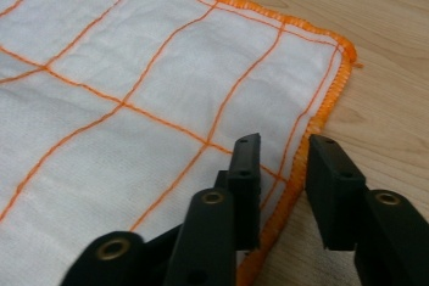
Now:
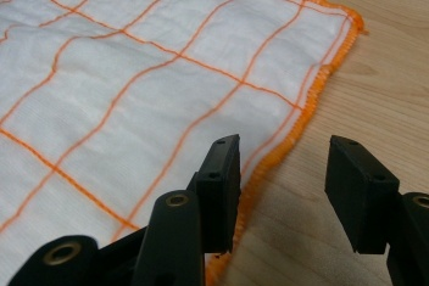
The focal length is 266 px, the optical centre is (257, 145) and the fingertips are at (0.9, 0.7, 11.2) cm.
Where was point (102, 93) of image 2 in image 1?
[2, 174]
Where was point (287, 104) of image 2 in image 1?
[266, 174]
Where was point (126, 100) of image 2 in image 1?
[39, 183]
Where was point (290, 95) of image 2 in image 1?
[271, 161]
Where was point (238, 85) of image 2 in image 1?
[202, 149]
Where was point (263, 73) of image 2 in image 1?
[235, 130]
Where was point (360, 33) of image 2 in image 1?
[352, 69]
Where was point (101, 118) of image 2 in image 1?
out of view
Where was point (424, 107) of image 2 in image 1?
[421, 169]
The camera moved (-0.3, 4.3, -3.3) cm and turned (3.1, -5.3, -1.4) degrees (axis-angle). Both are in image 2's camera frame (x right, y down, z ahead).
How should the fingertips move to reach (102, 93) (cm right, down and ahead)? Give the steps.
Same point in image 1: (2, 174)
Lens distortion: small
With the camera's turn undone = (2, 174) rotated by (-3.1, 5.3, 1.4) degrees = (43, 180)
Disparity in y = 180 - 93 = 87 px
Pixels from centre = 180 - 145 = 35 px
Depth = (focal length * move down - pixels from centre * move ahead) / disparity = (266 * 4.3 - 35 * (-3.3)) / 87 = (1143.8 - (-115.5)) / 87 = 1259.3 / 87 = 14.5 cm
Right of the camera: about -8.6 cm
Down from the camera: about -2.9 cm
Offset = (right, down, depth) - fingertips = (-8.6, -2.9, 14.5) - (0.9, 0.7, 11.2) = (-9.5, -3.6, 3.3) cm
Between the fingers? no
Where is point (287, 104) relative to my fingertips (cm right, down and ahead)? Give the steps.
Same point in image 1: (266, 174)
Lens distortion: small
With the camera's turn undone = (266, 174) rotated by (-3.1, 5.3, 1.4) degrees = (290, 189)
Disparity in y = 189 - 104 = 85 px
Pixels from centre = 189 - 145 = 44 px
Depth = (focal length * move down - pixels from centre * move ahead) / disparity = (266 * 4.3 - 44 * (-3.3)) / 85 = (1143.8 - (-145.2)) / 85 = 1289 / 85 = 15.2 cm
Right of the camera = (x - centre x) * depth / focal length = (287 - 257) * 15.2 / 266 = 1.7 cm
Down from the camera = (y - centre y) * depth / focal length = (104 - 145) * 15.2 / 266 = -2.3 cm
Offset = (right, down, depth) - fingertips = (1.7, -2.3, 15.2) - (0.9, 0.7, 11.2) = (0.8, -3.0, 4.0) cm
Between the fingers? no
